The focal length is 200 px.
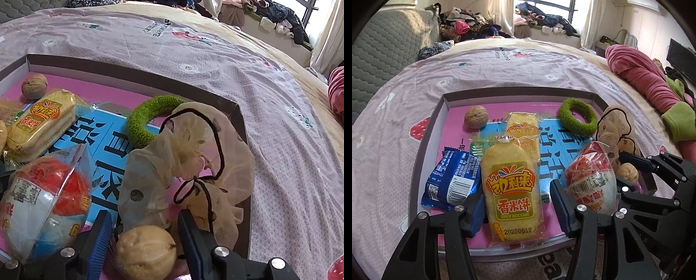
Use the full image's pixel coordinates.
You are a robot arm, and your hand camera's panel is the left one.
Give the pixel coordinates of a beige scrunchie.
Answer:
[189,152]

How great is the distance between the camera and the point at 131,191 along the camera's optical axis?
0.363ft

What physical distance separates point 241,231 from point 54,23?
1.989 feet

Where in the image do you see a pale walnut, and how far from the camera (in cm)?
(145, 255), 8.0 cm

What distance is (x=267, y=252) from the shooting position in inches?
5.19

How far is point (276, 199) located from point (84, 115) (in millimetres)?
215

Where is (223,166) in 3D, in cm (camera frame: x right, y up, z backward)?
(3.2, -1.6, -11.6)

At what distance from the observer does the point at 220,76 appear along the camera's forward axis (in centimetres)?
31.3

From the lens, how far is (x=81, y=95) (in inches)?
8.25

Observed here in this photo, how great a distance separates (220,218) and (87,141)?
0.426ft

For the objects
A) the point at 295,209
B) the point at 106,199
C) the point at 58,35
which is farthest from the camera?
the point at 58,35

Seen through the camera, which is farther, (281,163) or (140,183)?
(281,163)

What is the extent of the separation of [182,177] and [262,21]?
2667mm

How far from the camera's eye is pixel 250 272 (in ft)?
0.207

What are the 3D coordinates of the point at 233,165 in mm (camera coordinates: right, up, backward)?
(39, -15, -118)

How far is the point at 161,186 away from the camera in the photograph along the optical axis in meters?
0.111

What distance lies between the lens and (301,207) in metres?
0.175

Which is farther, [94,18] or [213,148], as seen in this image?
[94,18]

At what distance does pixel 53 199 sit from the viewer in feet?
0.250
